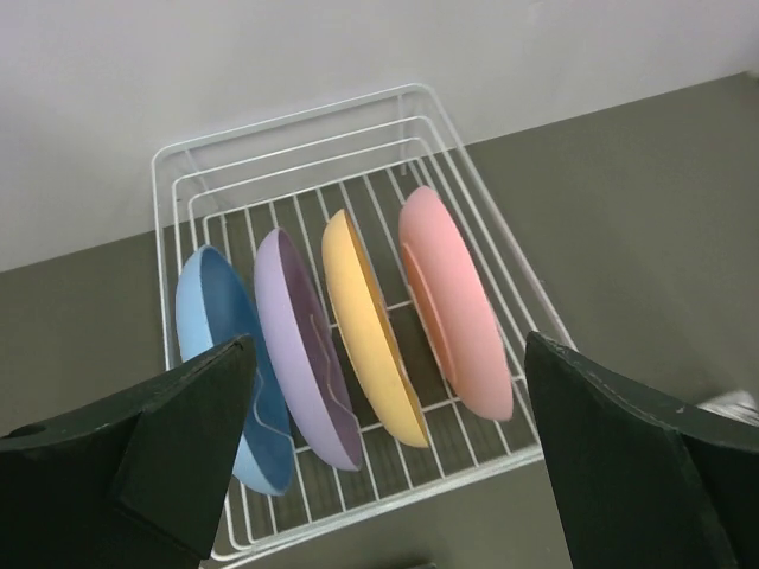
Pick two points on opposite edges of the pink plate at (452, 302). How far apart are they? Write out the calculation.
Real size ≈ 17.6 cm
Edges: (410, 197), (497, 419)
Size in the image = √((497 − 410)² + (419 − 197)²) = 238 px
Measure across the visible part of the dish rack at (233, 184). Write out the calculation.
Real size ≈ 41.1 cm
Edges: (303, 111), (402, 506)
Size in the image = √((402 − 303)² + (506 − 111)²) = 407 px
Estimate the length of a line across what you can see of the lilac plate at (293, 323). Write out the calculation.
Real size ≈ 16.6 cm
Edges: (267, 236), (337, 467)
Size in the image = √((337 − 267)² + (467 − 236)²) = 241 px
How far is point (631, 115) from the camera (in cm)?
63.0
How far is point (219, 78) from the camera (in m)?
0.445
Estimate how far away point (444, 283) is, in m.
0.310
